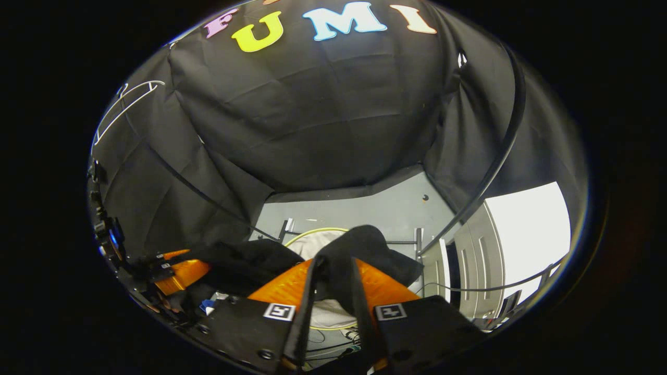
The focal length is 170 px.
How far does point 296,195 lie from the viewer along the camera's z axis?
3.942ft

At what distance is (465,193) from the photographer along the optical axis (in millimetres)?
709

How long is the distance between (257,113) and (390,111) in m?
0.637

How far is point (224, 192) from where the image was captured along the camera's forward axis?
3.024 feet

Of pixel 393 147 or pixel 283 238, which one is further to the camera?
pixel 283 238

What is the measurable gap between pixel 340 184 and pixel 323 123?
0.471 metres

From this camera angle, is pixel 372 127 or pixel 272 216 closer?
pixel 372 127

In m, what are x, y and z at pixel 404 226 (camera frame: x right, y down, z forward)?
(0.376, 0.218, 0.836)

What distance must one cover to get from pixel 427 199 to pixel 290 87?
98.8 centimetres

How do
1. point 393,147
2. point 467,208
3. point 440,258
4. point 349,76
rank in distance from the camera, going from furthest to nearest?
point 393,147 > point 349,76 > point 440,258 > point 467,208

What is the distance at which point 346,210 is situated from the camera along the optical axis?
40.43 inches

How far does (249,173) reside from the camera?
100.1cm

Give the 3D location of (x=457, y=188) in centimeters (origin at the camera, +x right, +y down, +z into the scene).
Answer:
(68.5, -2.1, 75.5)

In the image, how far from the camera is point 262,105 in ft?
2.126

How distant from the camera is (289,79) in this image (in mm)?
555

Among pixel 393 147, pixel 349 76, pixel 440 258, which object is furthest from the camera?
pixel 393 147

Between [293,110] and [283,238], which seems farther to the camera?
[283,238]

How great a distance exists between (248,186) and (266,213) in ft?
0.910

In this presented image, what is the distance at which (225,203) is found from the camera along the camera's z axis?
93.0 centimetres

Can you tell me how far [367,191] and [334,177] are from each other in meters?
0.233

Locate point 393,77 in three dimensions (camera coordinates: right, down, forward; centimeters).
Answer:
(25.0, -55.7, 52.4)

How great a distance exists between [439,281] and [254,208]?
4.338 feet

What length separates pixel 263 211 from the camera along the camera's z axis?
122.4 centimetres
